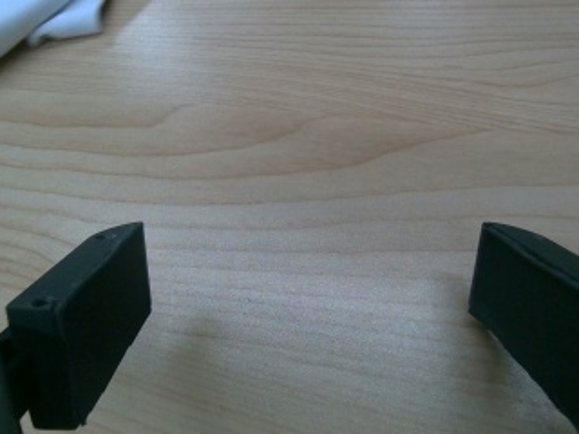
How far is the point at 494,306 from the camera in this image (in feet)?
0.268

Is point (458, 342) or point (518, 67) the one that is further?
point (518, 67)

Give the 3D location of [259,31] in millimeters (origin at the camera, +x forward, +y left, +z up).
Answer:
(174, 13, 82)

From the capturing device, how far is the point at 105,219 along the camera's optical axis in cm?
13.2

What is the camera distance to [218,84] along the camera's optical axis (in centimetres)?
16.0

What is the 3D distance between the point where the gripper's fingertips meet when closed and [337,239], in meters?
0.011

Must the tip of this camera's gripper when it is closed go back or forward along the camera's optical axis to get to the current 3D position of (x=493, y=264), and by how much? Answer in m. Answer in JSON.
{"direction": "back", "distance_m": 0.031}

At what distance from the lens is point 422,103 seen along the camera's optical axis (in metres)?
0.143

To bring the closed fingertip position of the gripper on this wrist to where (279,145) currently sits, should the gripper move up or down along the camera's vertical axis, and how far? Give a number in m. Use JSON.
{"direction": "up", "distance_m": 0.032}

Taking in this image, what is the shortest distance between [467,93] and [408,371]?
0.101m

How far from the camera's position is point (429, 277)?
0.111 meters

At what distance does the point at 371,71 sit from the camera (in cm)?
15.4

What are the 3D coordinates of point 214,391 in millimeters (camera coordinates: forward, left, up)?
(102, 20, -45)

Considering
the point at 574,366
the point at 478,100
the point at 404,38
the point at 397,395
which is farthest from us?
the point at 404,38

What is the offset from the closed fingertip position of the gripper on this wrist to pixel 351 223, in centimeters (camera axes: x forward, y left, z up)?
(0.9, -1.4, 0.4)

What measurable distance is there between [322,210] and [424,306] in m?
0.041

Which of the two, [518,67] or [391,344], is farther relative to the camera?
[518,67]

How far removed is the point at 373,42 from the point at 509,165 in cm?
7.5

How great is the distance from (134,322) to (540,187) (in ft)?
0.394

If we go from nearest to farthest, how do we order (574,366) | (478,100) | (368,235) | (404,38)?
(574,366) < (368,235) < (478,100) < (404,38)

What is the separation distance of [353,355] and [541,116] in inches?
4.06

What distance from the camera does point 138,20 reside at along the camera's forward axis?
189 mm

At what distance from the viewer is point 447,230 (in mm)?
117

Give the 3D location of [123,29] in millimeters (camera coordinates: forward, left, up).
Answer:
(187, 80, 91)

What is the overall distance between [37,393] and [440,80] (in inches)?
5.98

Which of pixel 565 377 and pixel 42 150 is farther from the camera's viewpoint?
pixel 42 150

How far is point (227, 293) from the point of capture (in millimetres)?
114
